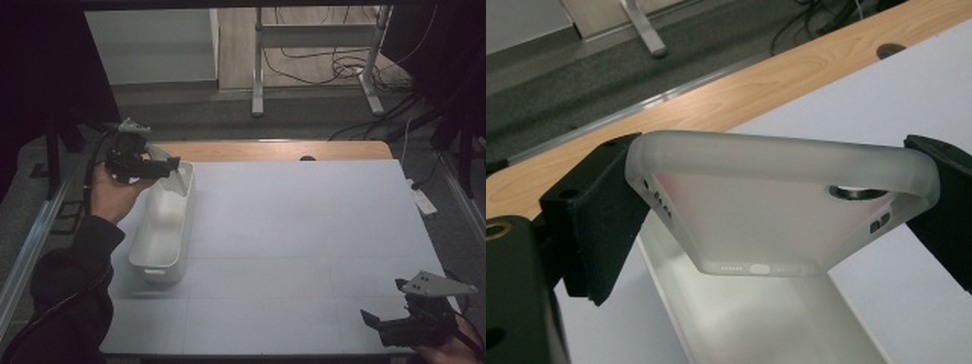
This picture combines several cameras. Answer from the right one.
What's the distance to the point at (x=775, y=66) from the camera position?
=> 456mm
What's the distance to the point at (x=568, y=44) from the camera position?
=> 1577mm
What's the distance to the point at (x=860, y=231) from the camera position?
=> 102mm
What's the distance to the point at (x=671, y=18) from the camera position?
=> 1635mm
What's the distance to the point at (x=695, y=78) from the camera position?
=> 1408mm
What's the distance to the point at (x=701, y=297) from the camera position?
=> 280mm
